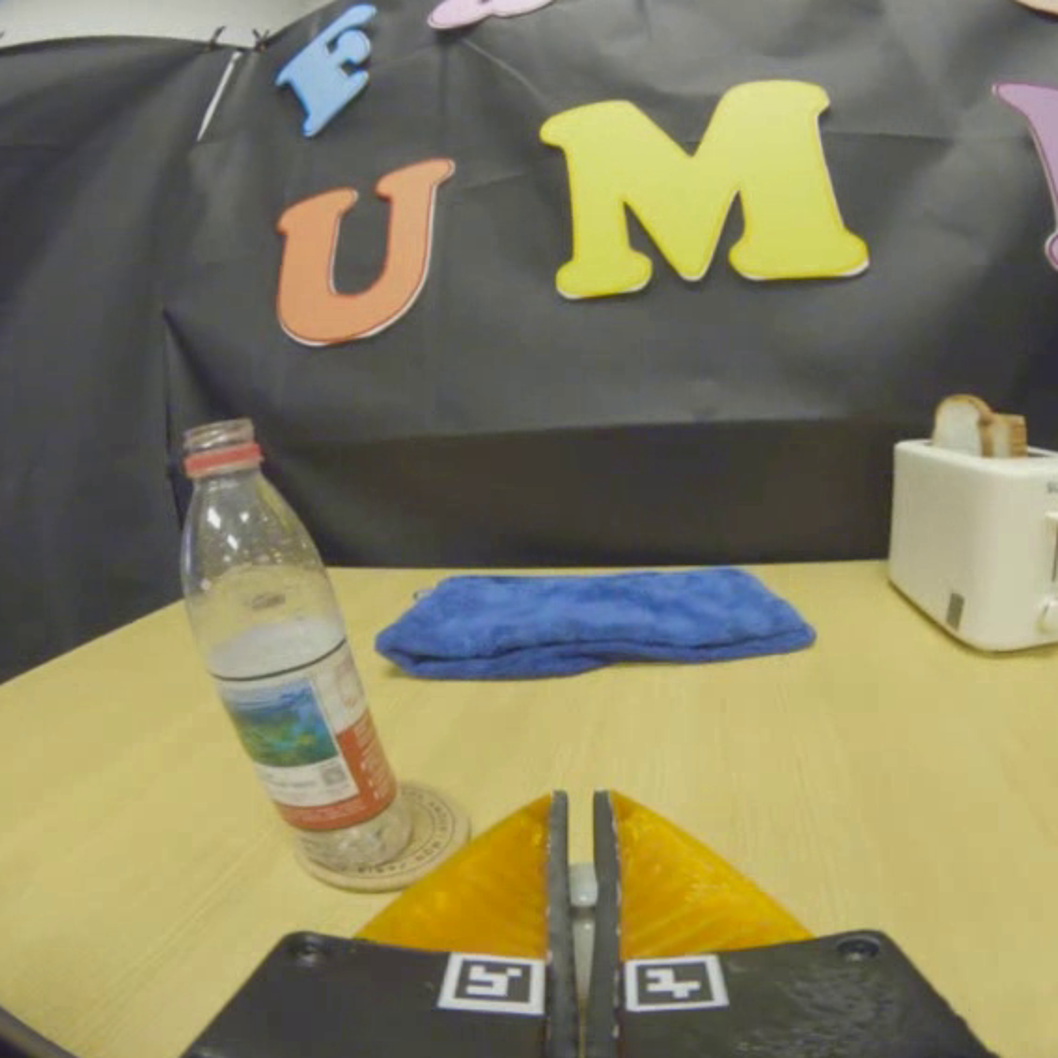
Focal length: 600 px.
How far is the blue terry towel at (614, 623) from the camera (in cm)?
49.6
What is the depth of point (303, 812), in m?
0.20
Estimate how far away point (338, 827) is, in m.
0.21
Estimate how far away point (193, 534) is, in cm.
18.9
